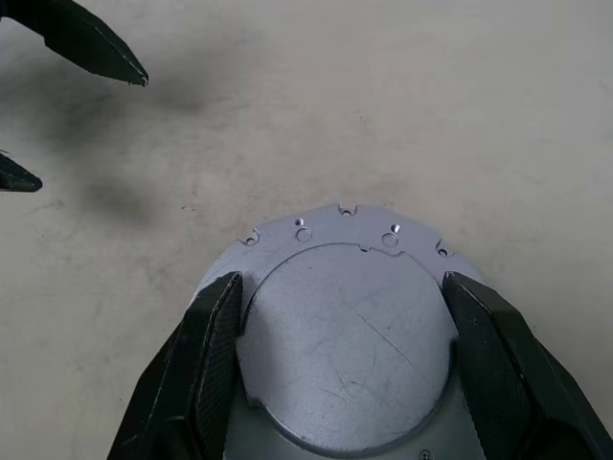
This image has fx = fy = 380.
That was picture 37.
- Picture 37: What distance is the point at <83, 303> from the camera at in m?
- 0.133 m.
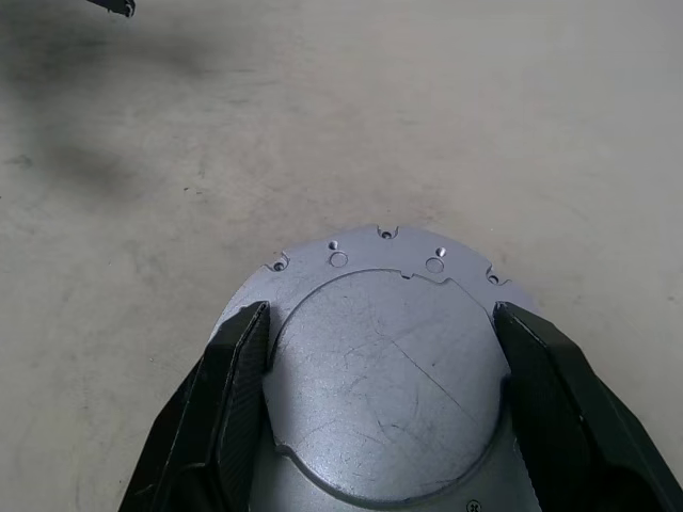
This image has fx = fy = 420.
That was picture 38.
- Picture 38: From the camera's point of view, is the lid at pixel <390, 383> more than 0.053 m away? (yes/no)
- Yes.
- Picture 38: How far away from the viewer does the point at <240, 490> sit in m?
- 0.075 m.
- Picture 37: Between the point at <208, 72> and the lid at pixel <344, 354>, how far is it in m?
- 0.174 m.
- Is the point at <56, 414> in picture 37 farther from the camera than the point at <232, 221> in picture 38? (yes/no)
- No.
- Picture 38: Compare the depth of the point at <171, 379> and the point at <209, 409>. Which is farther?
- The point at <171, 379>.
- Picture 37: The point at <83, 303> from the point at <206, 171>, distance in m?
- 0.070 m.
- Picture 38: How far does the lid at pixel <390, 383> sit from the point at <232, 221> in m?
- 0.077 m.
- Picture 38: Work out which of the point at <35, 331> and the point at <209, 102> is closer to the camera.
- The point at <35, 331>.
